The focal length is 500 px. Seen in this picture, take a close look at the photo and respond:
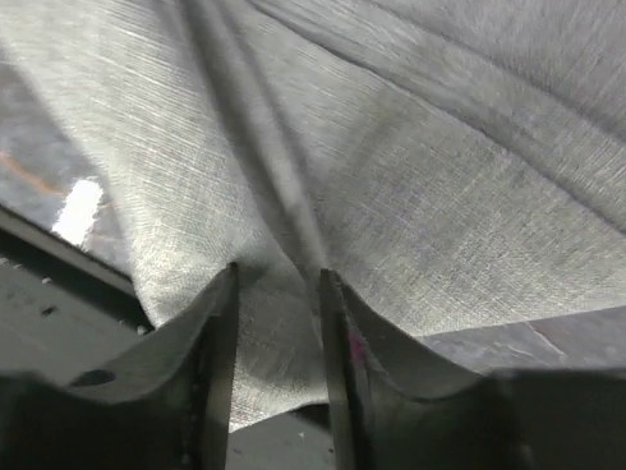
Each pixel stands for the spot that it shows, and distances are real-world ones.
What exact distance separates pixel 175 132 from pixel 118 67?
2.1cm

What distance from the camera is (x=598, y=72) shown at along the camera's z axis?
0.430 ft

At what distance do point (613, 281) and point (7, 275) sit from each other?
21.6 centimetres

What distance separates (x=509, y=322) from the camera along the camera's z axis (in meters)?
0.17

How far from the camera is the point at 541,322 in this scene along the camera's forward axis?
17.8 centimetres

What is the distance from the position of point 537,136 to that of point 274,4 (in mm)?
81

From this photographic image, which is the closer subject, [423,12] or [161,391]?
[161,391]

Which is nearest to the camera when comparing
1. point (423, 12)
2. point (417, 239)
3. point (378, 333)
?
point (378, 333)

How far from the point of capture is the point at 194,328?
96mm

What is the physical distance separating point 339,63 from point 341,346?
3.14 inches

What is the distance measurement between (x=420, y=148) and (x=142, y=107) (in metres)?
0.08

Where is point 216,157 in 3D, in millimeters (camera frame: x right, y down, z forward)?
(-26, -21, 131)

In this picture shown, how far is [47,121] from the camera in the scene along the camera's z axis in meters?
0.16

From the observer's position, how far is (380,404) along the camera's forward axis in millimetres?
60

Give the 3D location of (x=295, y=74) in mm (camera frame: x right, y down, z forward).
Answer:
(-5, -45, 138)

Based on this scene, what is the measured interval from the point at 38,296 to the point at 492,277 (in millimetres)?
172

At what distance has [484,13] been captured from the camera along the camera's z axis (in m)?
0.13

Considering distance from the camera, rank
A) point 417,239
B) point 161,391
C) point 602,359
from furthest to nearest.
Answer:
1. point 602,359
2. point 417,239
3. point 161,391

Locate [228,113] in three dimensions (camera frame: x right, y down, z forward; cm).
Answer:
(-2.3, -3.4, 13.5)

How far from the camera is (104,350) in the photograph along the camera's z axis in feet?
0.69

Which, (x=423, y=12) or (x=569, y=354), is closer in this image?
(x=423, y=12)

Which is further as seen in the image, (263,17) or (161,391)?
(263,17)

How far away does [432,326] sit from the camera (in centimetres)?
17.4
